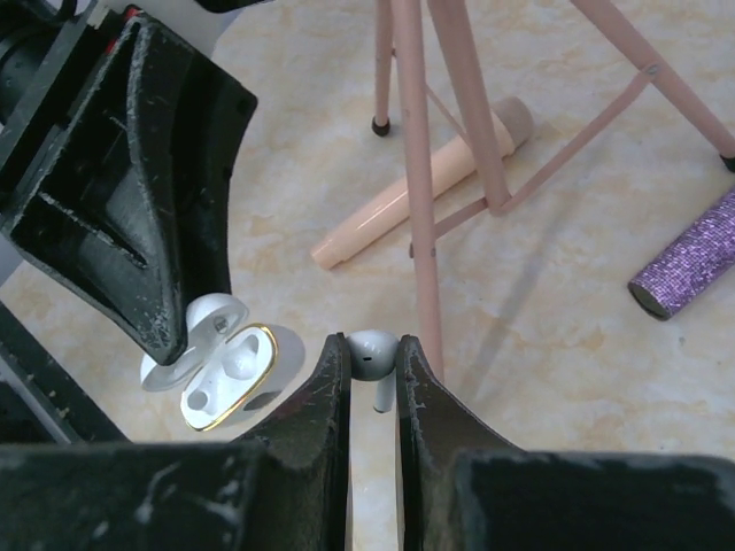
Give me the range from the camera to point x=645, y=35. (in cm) 46.8
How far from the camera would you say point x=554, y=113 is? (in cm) 46.5
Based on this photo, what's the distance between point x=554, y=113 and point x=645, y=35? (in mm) 123
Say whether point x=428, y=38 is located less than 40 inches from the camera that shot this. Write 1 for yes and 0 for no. 1
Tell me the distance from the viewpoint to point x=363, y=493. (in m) 0.368
